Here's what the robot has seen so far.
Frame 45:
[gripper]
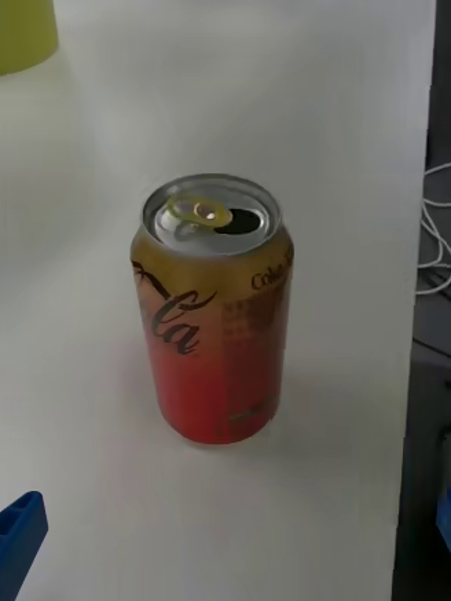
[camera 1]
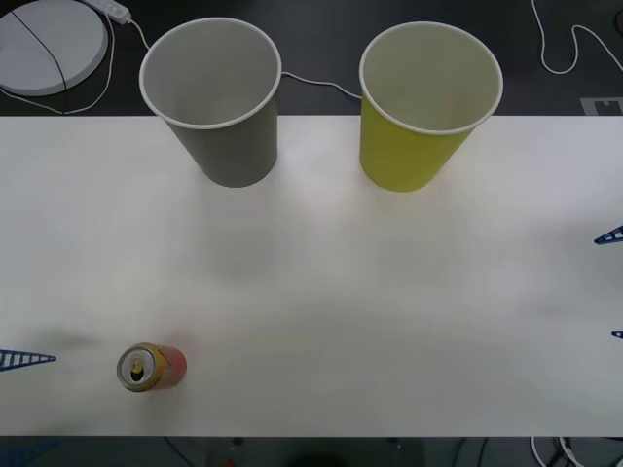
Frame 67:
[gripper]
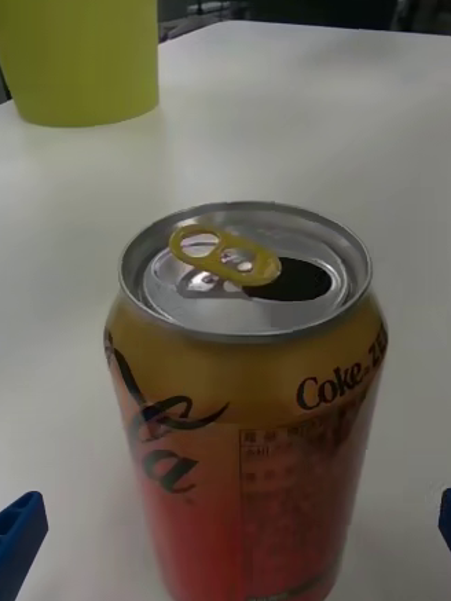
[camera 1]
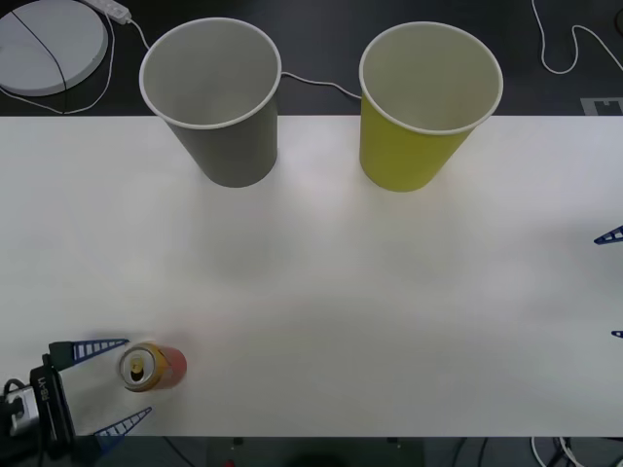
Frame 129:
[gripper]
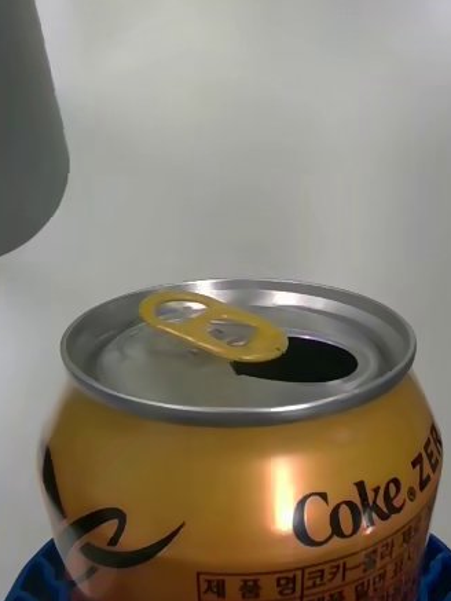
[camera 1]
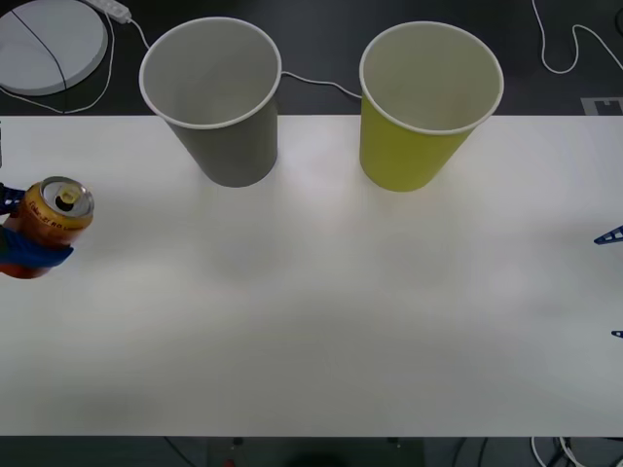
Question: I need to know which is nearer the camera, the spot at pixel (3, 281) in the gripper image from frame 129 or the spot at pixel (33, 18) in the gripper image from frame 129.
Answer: the spot at pixel (33, 18) in the gripper image from frame 129

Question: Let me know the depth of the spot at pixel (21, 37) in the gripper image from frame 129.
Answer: 270 millimeters

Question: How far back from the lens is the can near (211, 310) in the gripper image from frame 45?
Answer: 203 millimeters

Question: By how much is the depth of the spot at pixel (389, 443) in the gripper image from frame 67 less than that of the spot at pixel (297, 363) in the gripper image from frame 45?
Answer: 87 millimeters

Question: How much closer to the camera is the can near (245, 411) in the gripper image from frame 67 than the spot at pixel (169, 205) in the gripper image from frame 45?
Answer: 113 millimeters

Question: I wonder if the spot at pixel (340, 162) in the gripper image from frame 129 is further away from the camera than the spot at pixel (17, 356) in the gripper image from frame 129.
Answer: yes

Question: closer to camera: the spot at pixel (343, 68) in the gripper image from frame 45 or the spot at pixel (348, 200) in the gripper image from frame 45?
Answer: the spot at pixel (348, 200) in the gripper image from frame 45

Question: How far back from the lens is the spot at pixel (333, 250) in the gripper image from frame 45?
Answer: 394 millimeters

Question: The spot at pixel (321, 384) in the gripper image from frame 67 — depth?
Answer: 105 millimeters

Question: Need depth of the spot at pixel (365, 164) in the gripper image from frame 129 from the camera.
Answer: 455 millimeters

